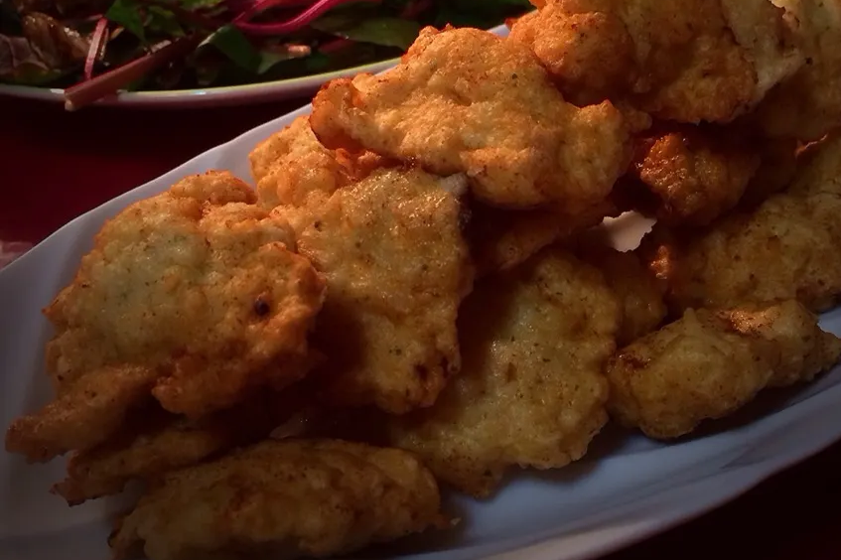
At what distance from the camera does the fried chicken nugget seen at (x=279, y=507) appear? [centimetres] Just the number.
26.7
